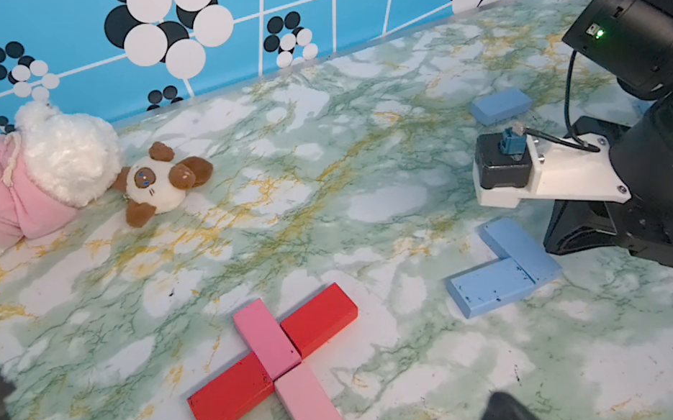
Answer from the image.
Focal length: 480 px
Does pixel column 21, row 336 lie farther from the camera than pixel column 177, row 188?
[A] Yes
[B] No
[B]
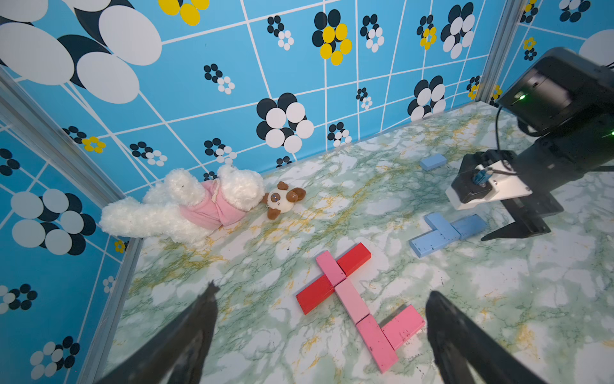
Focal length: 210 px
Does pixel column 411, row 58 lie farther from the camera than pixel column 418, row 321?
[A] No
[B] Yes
[B]
